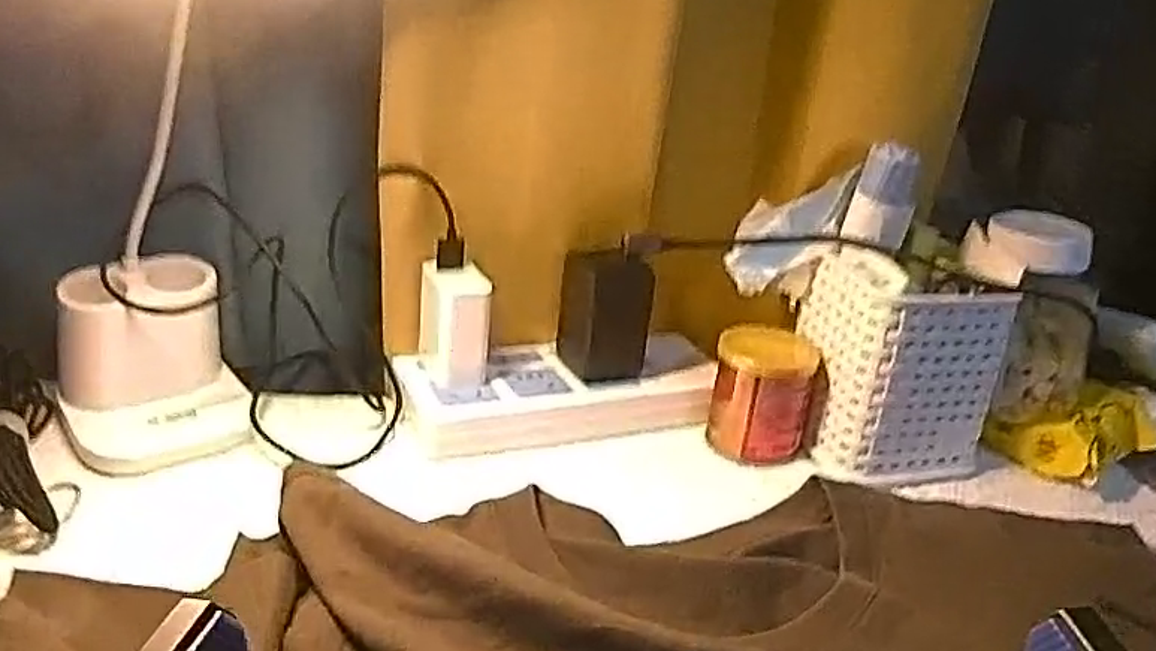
Question: Do you see a power strip anywhere?
Answer: yes

Question: Find a white perforated basket and give the pixel.
Answer: (907, 382)

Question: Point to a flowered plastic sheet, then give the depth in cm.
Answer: not visible

Question: Jaw opening for the red tin (cm)?
Answer: 5.6

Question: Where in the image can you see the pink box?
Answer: pink box not visible

